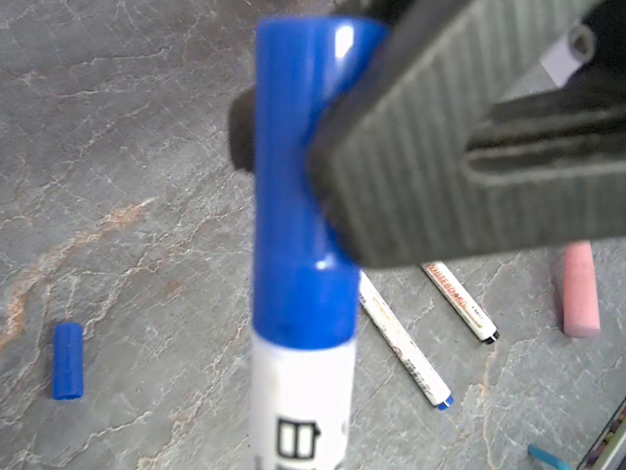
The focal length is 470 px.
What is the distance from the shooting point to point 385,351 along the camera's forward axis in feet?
1.050

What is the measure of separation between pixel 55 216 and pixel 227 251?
10.1 cm

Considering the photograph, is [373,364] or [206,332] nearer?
[206,332]

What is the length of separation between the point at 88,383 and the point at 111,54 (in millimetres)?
207

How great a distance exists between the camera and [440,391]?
0.310 metres

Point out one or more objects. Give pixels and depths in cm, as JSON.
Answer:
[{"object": "pen", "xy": [299, 438], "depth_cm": 5.7}]

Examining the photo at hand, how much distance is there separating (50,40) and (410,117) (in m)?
0.330

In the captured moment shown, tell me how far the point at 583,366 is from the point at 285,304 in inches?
16.79

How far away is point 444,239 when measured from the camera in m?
0.052

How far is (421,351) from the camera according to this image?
33.3 cm

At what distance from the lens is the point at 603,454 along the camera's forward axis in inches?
14.58

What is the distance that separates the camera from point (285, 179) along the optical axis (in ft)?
0.166

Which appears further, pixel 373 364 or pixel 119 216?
pixel 373 364

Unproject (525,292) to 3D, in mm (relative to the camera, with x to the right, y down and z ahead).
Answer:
(177, 46, 408)

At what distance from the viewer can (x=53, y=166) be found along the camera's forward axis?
26.8 centimetres

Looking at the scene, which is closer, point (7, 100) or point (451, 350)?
point (7, 100)

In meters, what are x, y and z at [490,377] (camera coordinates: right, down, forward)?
(0.129, 0.099, 0.352)

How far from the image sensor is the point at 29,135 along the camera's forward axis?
10.60 inches
